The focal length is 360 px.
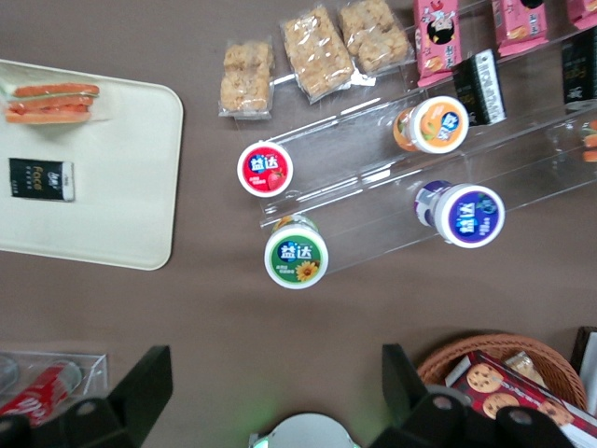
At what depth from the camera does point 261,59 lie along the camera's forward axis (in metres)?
0.462

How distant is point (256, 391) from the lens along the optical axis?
0.587 metres

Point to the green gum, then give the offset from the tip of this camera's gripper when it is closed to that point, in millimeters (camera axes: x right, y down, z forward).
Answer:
[297,260], offset (5, -22, 152)

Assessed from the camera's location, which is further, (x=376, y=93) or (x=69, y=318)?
(x=69, y=318)

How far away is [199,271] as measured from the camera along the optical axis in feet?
1.798

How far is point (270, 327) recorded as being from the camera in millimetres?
568

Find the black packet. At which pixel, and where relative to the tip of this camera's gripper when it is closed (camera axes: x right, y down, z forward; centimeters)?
(39, 179), offset (-35.1, -11.5, 33.3)

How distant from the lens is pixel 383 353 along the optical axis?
0.134m

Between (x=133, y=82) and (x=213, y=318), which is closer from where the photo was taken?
(x=133, y=82)

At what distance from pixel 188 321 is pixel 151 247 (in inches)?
5.08

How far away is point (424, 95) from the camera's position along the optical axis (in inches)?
19.20

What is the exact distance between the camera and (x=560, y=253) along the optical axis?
558 millimetres

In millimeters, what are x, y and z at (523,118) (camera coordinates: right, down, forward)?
(321, -155, 517)

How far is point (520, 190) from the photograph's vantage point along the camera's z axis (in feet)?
1.760

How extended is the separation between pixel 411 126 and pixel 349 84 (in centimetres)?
17.0

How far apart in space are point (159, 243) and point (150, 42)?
0.282 m

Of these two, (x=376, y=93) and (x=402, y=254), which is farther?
(x=402, y=254)

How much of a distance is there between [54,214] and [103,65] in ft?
0.741

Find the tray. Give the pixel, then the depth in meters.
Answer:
[121,215], 0.528 meters

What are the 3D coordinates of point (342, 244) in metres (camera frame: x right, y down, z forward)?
(0.061, 0.029, 0.544)
